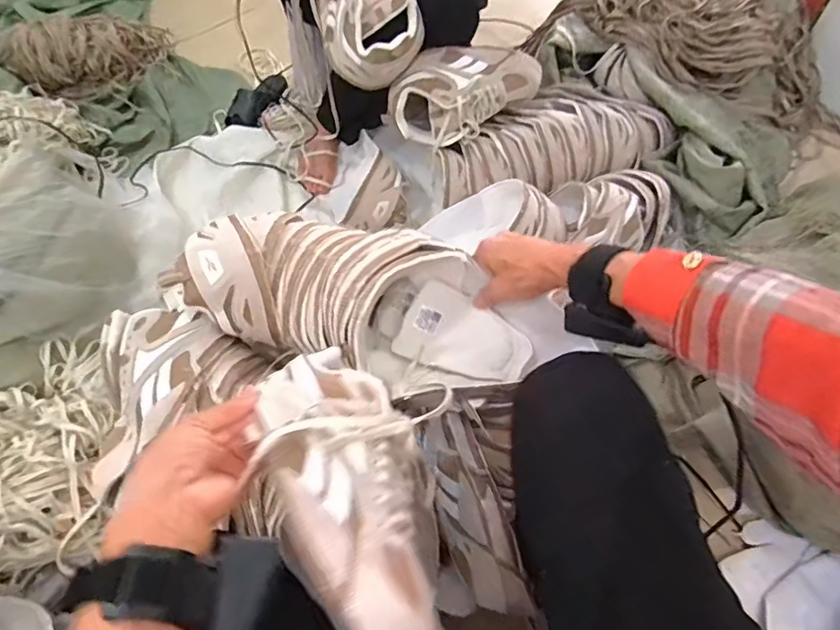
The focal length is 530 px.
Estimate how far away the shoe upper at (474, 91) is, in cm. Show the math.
Edge pixels: (403, 137), (532, 56)
Physical size ~ 27.1 cm
Apparent size = sqrt((532 - 403)**2 + (137 - 56)**2) = 152 px
Depth = focal length * physical size / apparent size = 530 * 27.1 / 152 = 94.5 cm
